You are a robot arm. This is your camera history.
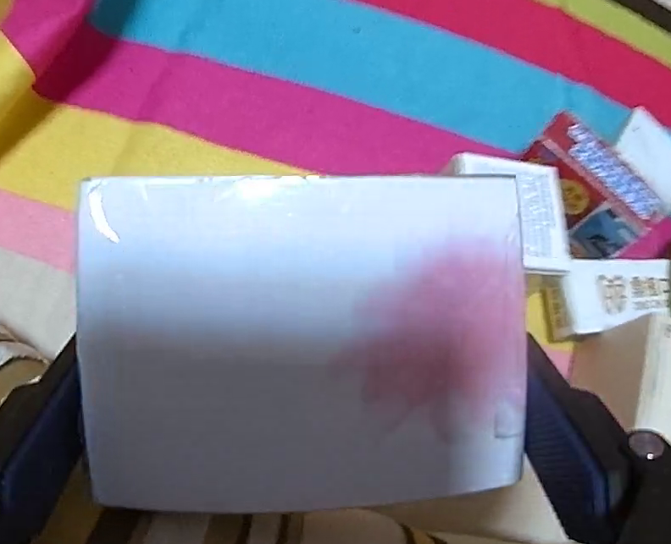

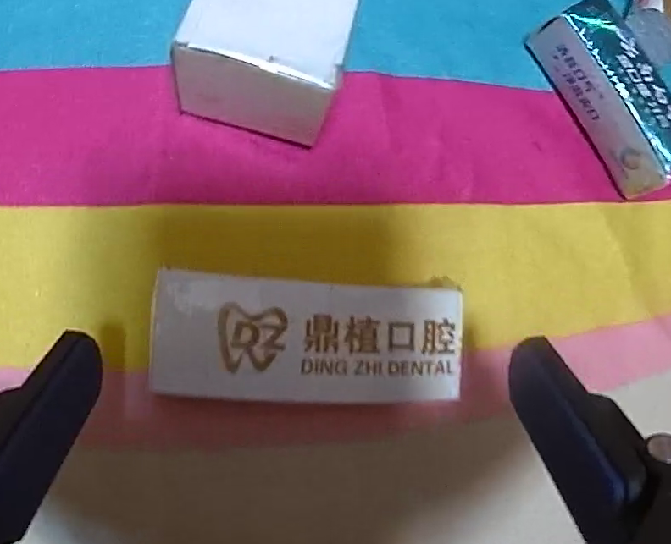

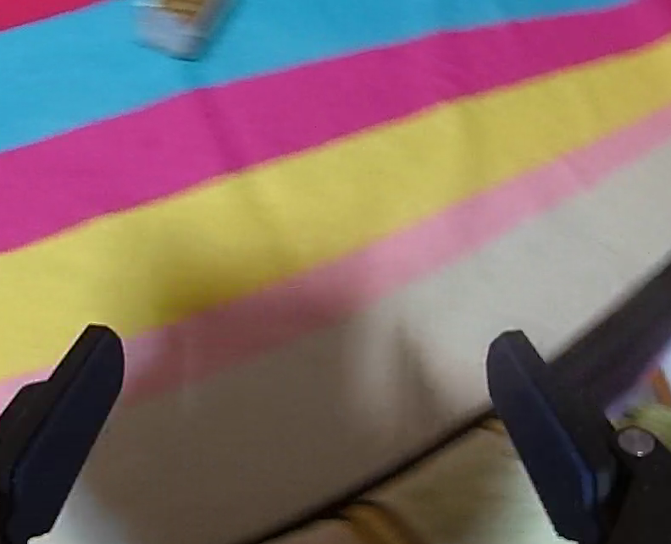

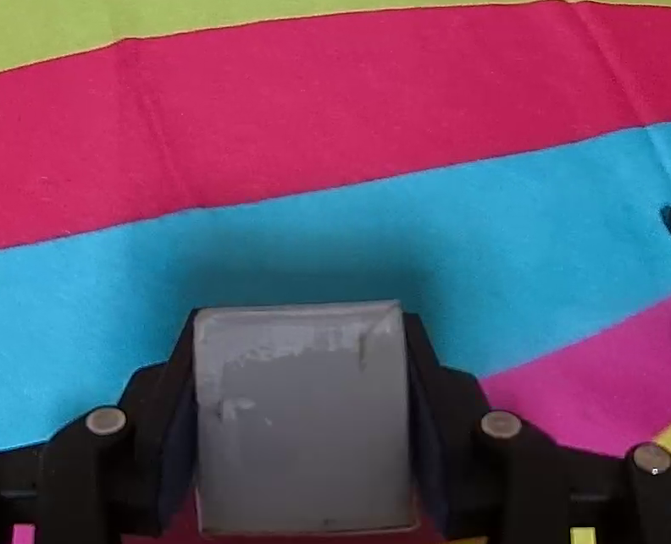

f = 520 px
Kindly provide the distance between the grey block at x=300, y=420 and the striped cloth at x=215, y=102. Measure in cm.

approx. 10.1cm

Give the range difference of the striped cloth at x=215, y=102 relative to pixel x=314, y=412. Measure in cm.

approx. 5.7cm

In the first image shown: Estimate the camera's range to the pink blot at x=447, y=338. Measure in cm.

approx. 9.6cm

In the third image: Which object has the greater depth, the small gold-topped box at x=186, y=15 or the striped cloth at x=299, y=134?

the striped cloth

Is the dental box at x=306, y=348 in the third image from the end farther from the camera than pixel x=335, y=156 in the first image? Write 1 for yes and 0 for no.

0

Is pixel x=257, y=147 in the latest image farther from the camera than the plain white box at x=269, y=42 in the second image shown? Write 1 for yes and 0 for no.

1

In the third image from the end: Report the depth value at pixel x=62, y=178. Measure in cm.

approx. 12.7cm

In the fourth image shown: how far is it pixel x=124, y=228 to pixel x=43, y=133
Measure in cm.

approx. 4.3cm

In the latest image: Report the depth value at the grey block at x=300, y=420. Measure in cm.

approx. 9.2cm

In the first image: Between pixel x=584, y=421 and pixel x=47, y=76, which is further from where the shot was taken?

pixel x=47, y=76

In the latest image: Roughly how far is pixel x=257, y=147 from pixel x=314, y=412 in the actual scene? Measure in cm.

approx. 8.5cm

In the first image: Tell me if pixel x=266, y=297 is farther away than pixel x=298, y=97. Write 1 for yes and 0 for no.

0

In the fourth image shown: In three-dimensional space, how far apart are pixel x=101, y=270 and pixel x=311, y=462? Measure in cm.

approx. 7.9cm

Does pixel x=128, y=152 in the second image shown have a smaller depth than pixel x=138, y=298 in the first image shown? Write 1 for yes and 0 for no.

0

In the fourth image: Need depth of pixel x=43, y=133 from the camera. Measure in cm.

approx. 13.8cm

